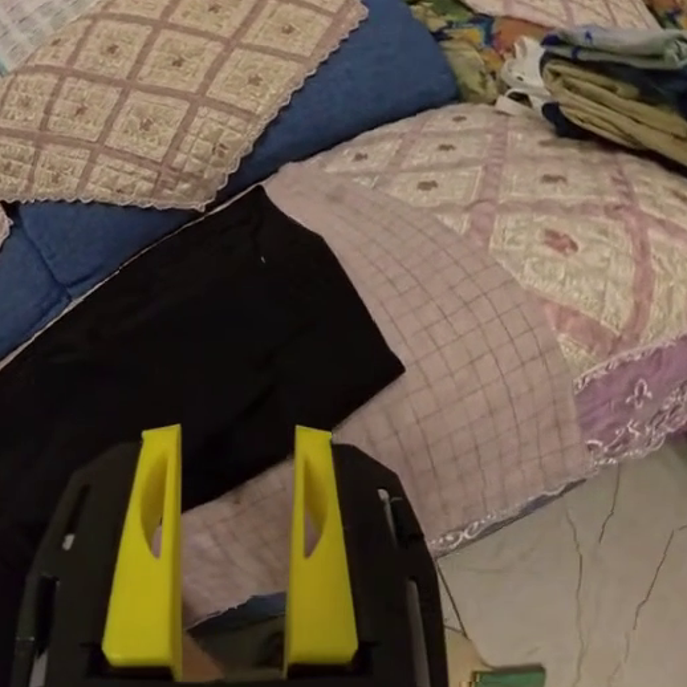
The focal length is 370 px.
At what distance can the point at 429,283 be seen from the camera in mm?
388

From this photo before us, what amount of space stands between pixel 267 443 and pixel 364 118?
93.2 centimetres

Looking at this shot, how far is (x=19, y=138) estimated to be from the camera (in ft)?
2.38

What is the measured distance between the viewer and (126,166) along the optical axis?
31.27 inches

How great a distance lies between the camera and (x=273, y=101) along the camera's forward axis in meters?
0.83

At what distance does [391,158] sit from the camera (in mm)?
785

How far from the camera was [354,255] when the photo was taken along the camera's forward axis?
0.47 metres

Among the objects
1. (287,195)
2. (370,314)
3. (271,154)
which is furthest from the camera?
(271,154)

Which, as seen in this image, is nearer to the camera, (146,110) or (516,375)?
(516,375)

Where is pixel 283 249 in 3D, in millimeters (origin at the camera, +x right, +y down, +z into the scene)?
(-84, -139, 548)

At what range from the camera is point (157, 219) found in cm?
88.0

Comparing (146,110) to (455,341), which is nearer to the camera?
(455,341)

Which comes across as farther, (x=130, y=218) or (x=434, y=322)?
(x=130, y=218)

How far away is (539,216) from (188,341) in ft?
1.56

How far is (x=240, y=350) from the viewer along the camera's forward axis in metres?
0.40

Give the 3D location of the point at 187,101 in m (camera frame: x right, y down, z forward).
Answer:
(-0.335, -0.619, 0.789)

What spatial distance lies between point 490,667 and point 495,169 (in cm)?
95.5

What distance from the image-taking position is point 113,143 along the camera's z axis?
776 millimetres

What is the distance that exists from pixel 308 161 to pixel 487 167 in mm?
483

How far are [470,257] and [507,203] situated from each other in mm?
189

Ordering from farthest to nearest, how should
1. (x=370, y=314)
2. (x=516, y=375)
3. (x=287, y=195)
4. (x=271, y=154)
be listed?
(x=271, y=154) → (x=287, y=195) → (x=370, y=314) → (x=516, y=375)

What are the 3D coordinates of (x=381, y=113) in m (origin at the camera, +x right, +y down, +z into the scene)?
(0.127, -0.615, 0.937)

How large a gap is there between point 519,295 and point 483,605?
69.0 cm
